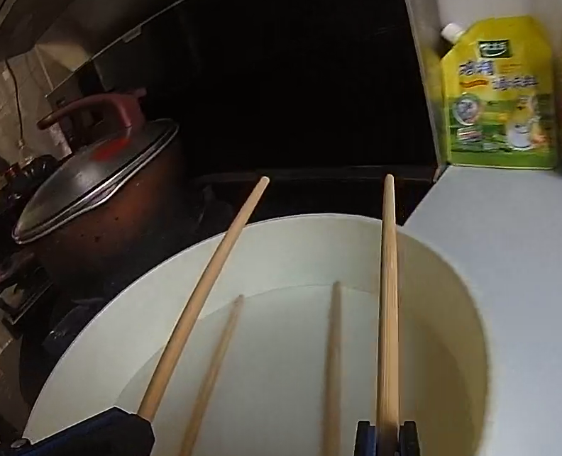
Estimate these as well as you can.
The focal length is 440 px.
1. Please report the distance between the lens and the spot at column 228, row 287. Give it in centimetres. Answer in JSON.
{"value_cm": 34.6}
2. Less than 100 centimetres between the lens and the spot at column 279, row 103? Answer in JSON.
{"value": true}
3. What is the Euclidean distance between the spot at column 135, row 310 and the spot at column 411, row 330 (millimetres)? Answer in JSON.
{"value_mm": 209}
